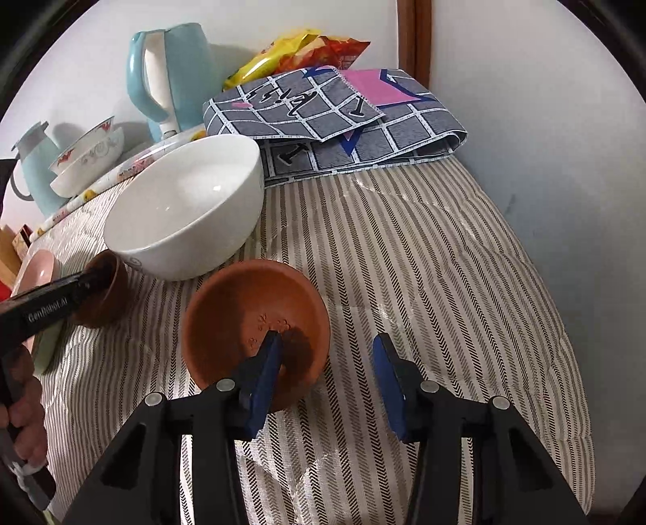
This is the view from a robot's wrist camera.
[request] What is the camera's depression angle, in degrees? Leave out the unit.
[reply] 54
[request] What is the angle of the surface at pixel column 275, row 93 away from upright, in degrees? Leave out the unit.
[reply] 55
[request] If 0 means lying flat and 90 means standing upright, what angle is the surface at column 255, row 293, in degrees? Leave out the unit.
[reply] 50
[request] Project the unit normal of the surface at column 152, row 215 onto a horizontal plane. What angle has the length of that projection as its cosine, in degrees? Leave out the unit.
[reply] 34
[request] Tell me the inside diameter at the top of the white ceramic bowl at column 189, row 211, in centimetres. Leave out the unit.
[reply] 11.8
